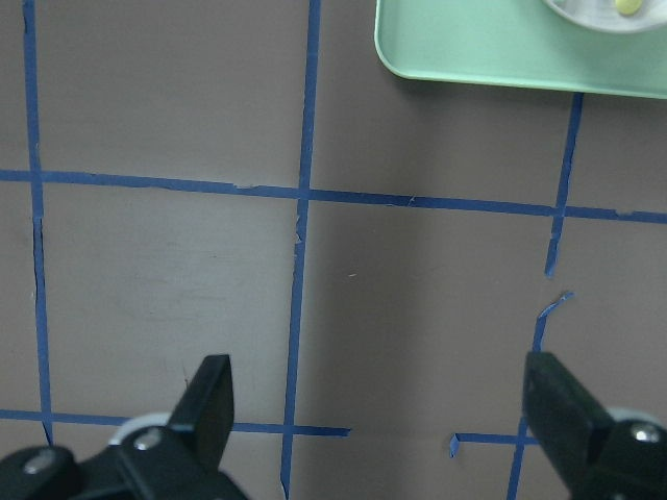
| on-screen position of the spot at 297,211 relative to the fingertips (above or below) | Above |
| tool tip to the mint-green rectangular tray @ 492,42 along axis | 30.6 centimeters |
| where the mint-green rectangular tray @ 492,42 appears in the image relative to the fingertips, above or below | Above |
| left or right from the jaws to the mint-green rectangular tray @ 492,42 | Right |
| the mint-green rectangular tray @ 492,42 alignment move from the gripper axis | 11.3 centimeters to the right and 16.0 centimeters up |
